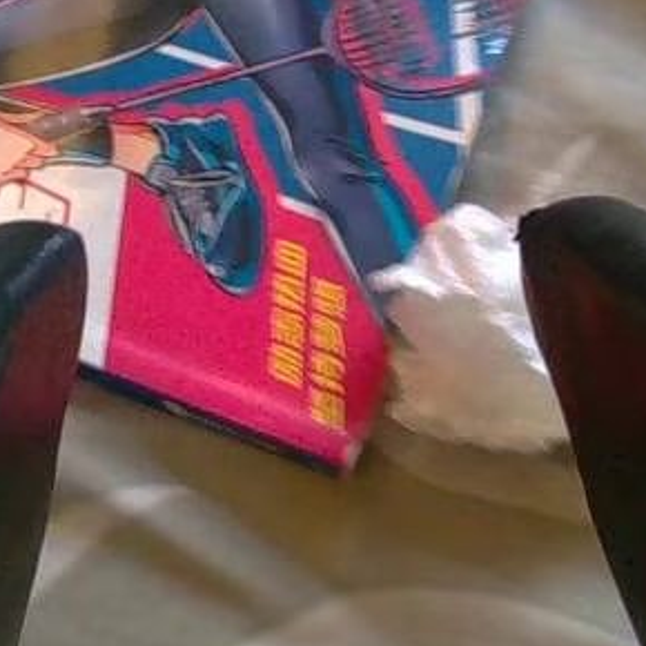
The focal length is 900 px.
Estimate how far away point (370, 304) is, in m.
0.175
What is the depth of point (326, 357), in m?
0.171
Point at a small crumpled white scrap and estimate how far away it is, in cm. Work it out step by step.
Location: (473, 355)
Edge pixels: (430, 228), (484, 448)
Size in the image = sqrt((484 - 430)**2 + (448 - 228)**2) = 227 px
Actual size ~ 4.1 cm
Distance from the camera = focal length * actual size / size in the image = 900 * 4.1 / 227 = 16.3 cm
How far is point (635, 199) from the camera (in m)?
0.187
